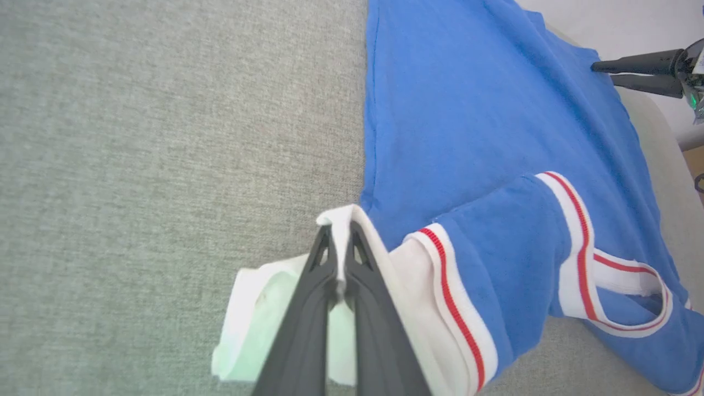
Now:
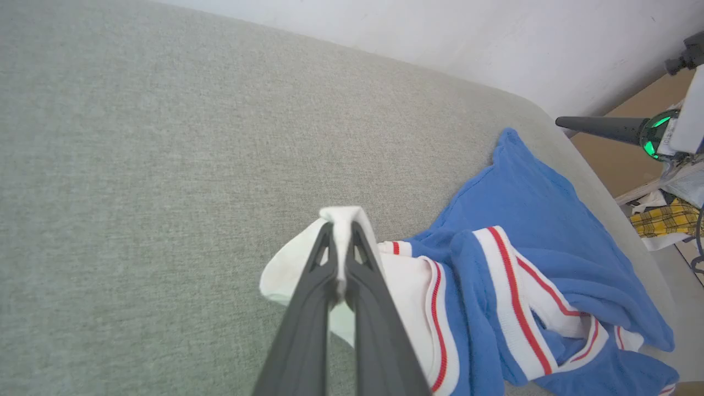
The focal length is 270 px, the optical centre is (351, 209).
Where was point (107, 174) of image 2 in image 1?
[291, 27]
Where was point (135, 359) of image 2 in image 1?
[305, 189]
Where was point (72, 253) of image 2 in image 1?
[262, 84]
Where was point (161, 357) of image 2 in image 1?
[324, 194]
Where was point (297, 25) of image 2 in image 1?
out of view
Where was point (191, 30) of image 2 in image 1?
out of view
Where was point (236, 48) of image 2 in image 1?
out of view
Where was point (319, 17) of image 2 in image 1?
out of view
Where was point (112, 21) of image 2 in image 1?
out of view
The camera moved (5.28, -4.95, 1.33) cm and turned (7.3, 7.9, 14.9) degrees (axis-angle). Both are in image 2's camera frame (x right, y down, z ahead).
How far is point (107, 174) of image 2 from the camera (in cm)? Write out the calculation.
In image 1: (291, 27)
Lens distortion: too large to triangulate
Estimated depth ≈ 13.8 cm
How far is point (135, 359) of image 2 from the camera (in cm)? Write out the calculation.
In image 1: (305, 189)
Lens distortion: too large to triangulate
Estimated depth ≈ 10.9 cm
